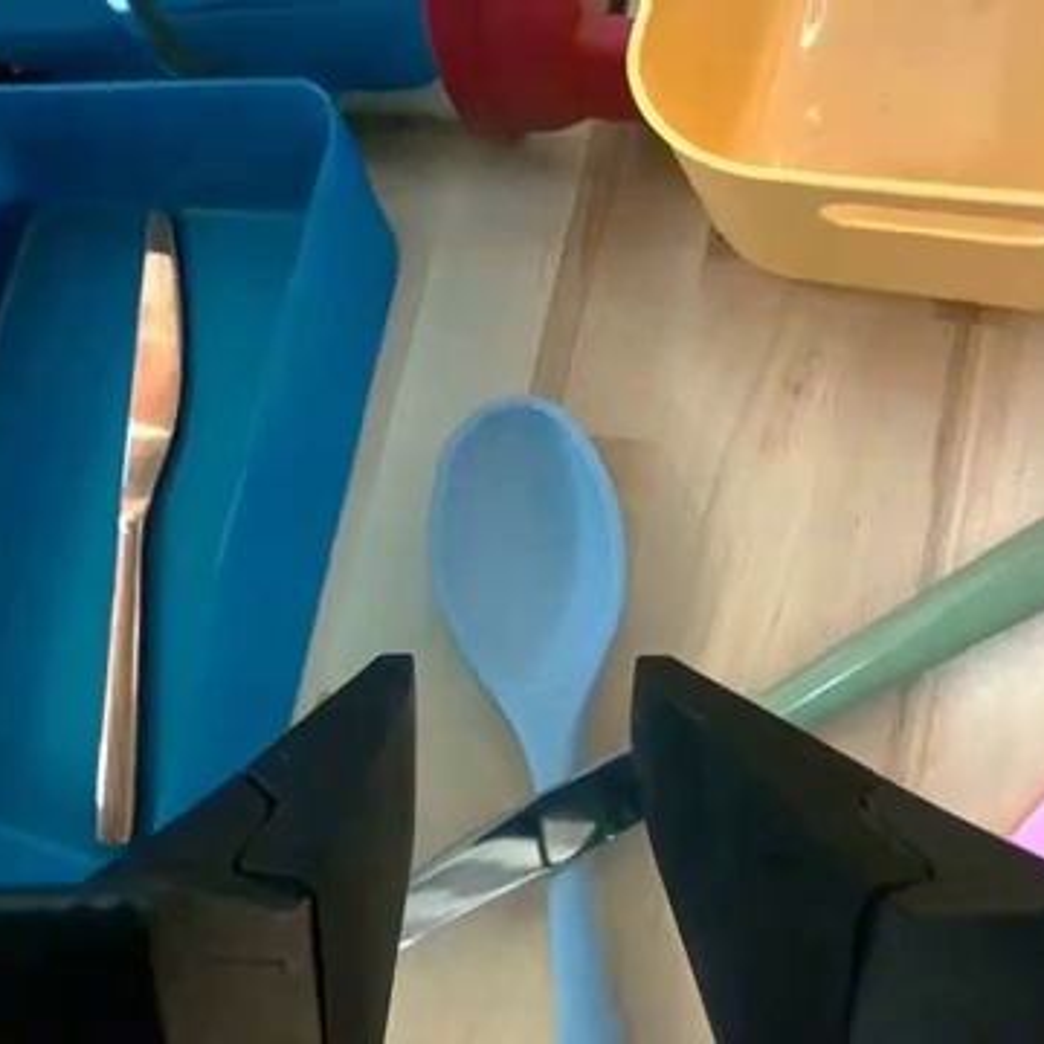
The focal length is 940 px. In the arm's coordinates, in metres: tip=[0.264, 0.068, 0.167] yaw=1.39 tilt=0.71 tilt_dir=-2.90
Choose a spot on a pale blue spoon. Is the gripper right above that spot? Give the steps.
Pale blue spoon: pixel (526, 526)
Going straight down, the gripper lands at: (676, 761)
Gap right in the image ≈ -0.035 m
Gap up in the image ≈ 0.066 m
Image right, in the arm's axes = (cos(yaw), sin(yaw)) = (cos(1.39), sin(1.39)) = (0.180, 0.984)
Image up, in the arm's axes = (-sin(yaw), cos(yaw)) = (-0.984, 0.180)
Move = gap right × image right + gap up × image up = -0.035 × (0.180, 0.984) + 0.066 × (-0.984, 0.180) = (-0.071, -0.023) m
New position = tip + move = (0.264, 0.068) + (-0.071, -0.023) = (0.193, 0.045) m
Distance to move = √((-0.071)² + (-0.023)²) = 0.075 m
Lined up (within 0.02 m)? 0.075 ≥ 0.02, so no
